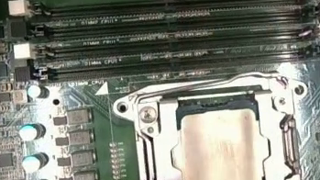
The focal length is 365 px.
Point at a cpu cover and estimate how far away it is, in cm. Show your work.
Position in the image: (165, 157)
Edges: (138, 162), (297, 142)
Size in pixels = √((297 − 138)² + (162 − 142)²) = 160 px
Real size ≈ 8.2 cm
Depth = focal length × real size ÷ size in pixels = 365 × 8.2 ÷ 160 = 18.7 cm
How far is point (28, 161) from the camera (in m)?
0.17
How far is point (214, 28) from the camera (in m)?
0.19
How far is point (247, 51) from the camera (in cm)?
19.2
